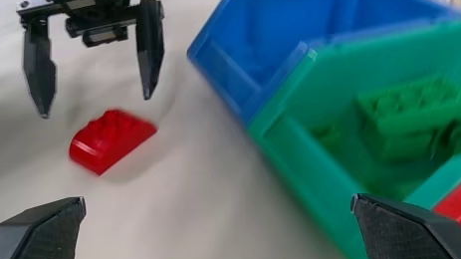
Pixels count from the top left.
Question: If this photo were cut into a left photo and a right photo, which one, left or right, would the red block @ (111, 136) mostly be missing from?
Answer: Right.

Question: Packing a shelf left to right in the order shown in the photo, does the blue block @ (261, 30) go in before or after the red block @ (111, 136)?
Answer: After.

